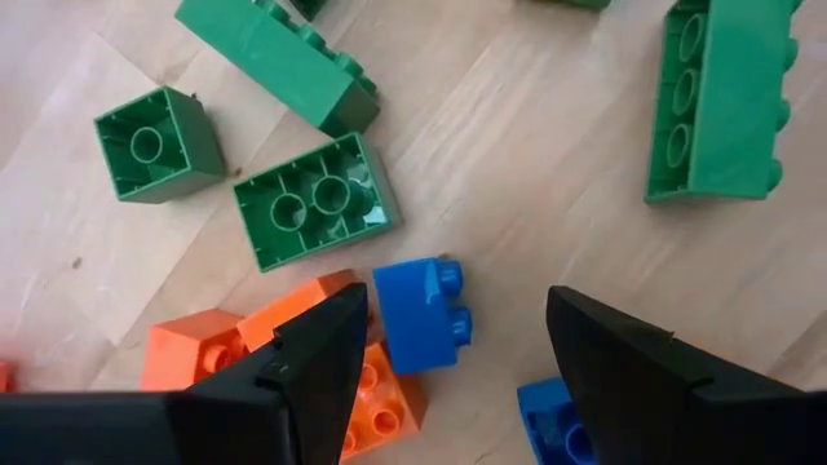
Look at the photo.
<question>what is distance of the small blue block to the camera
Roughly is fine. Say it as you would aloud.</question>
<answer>Thirteen centimetres</answer>
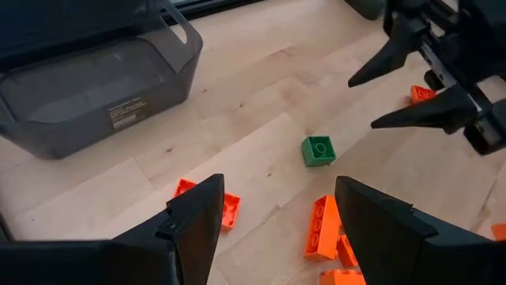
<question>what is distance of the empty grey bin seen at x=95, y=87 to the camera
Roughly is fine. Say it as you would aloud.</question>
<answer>Thirty centimetres</answer>
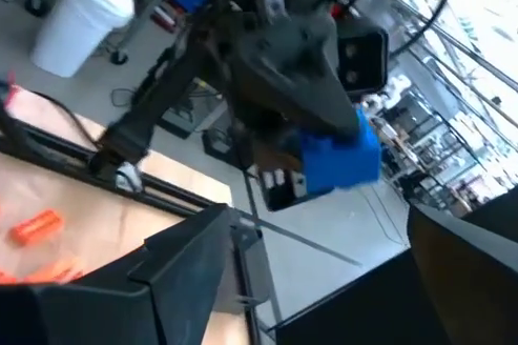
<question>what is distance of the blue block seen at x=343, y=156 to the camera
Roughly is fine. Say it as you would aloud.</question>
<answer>Fifteen centimetres</answer>
